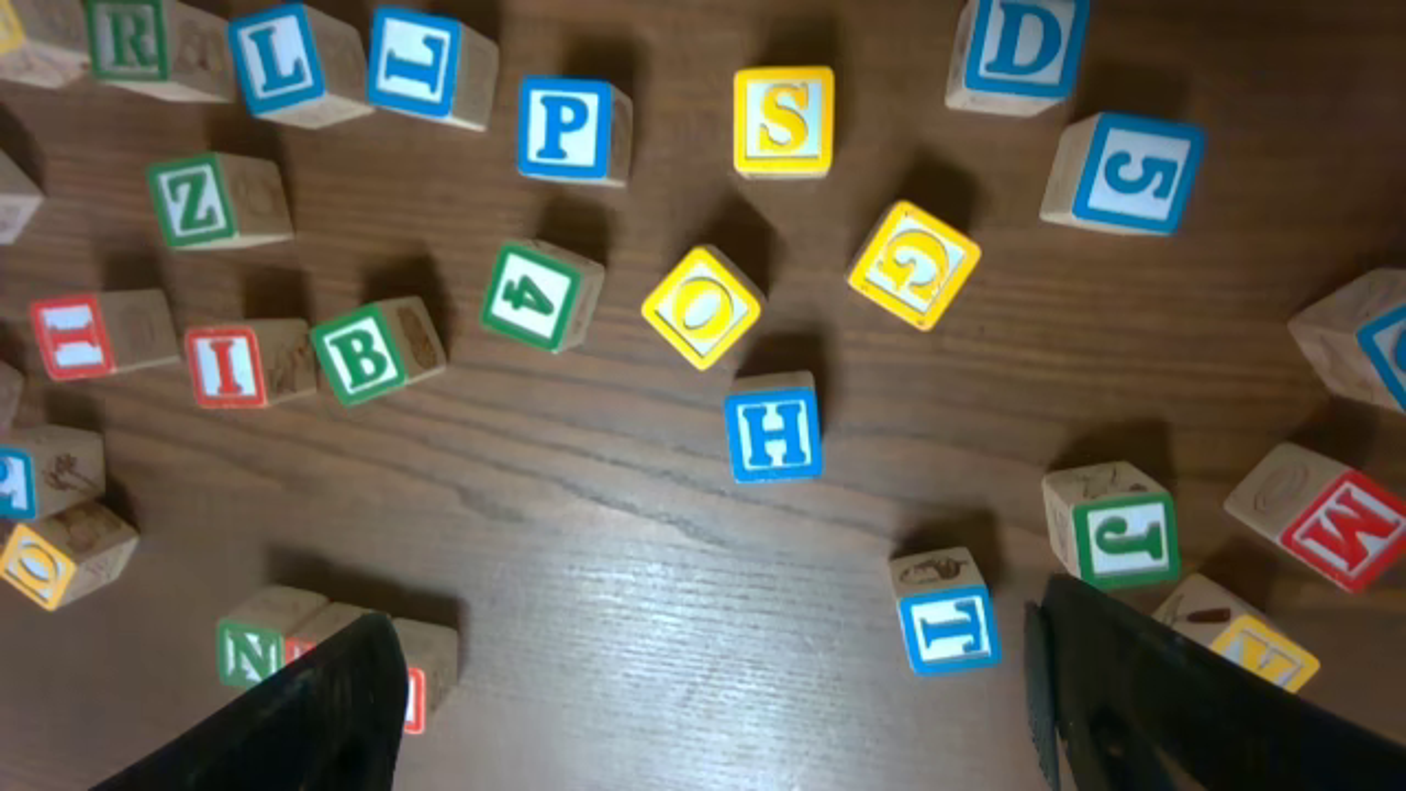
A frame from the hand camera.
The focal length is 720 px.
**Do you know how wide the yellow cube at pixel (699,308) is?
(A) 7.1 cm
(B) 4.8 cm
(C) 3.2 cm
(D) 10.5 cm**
(C) 3.2 cm

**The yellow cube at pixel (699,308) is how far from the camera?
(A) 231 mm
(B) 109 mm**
(A) 231 mm

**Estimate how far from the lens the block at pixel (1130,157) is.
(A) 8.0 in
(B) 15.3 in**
(A) 8.0 in

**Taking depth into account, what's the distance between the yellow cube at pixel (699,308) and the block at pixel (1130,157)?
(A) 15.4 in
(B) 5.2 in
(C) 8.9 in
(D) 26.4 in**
(B) 5.2 in

